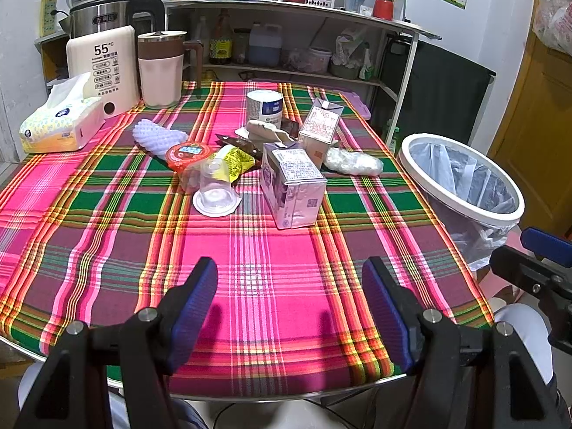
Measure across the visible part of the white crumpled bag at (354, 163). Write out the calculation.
Actual size: about 7.4 cm
Opposite edges: (324, 157), (383, 169)
Apparent size = sqrt((383 - 324)^2 + (169 - 157)^2) = 60 px
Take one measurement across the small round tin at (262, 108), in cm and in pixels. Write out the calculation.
Actual size: about 4.8 cm
Opposite edges: (246, 108), (282, 110)
Apparent size = sqrt((282 - 246)^2 + (110 - 108)^2) = 36 px
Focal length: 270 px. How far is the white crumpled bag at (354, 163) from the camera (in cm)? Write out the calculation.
Depth = focal length * actual size / apparent size = 270 * 7.4 / 60 = 33.3 cm
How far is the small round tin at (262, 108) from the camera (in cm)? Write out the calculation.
Depth = focal length * actual size / apparent size = 270 * 4.8 / 36 = 36.0 cm
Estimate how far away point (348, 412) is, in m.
0.455
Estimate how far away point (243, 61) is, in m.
1.225
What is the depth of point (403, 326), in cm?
7.0
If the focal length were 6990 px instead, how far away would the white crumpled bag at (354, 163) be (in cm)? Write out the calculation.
Depth = focal length * actual size / apparent size = 6990 * 7.4 / 60 = 862.1 cm
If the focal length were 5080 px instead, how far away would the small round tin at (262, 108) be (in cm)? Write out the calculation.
Depth = focal length * actual size / apparent size = 5080 * 4.8 / 36 = 677.3 cm
